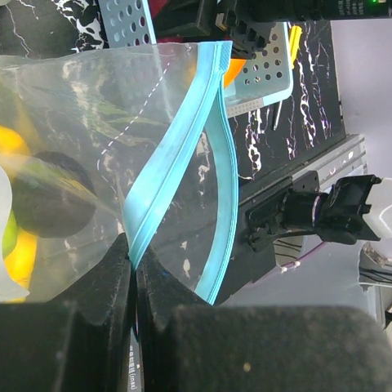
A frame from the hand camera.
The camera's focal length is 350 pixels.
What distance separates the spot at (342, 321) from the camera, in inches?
1.4 inches

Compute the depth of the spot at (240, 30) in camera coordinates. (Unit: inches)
13.1 inches

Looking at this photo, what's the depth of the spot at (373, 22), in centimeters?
69.4 centimeters

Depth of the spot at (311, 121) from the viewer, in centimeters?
66.5 centimeters

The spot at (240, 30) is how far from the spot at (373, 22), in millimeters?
484 millimeters

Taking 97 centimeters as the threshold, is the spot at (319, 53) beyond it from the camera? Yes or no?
no

